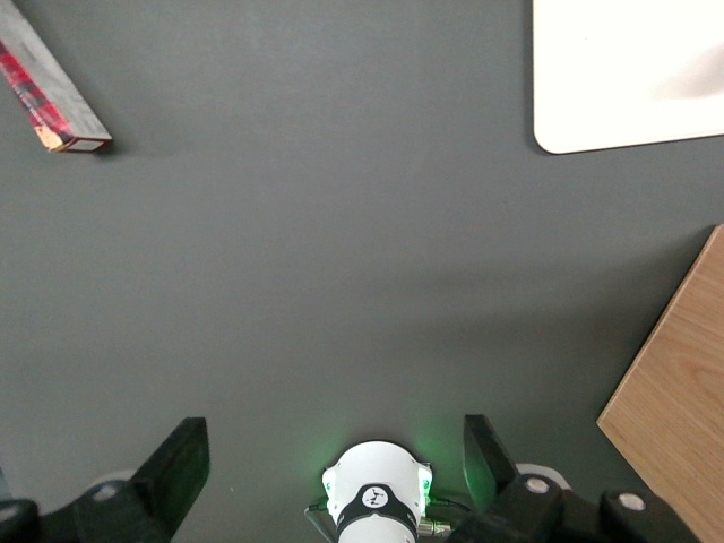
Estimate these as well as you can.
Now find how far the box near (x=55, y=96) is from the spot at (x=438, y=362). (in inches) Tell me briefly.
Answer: Around 24.5 in, point to point.
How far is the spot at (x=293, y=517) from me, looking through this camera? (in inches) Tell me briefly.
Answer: The depth is 31.3 in.
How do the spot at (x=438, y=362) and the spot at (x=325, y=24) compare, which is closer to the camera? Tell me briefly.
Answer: The spot at (x=325, y=24) is closest.
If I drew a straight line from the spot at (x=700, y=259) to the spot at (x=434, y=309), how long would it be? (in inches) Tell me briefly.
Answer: Close to 14.9 in.
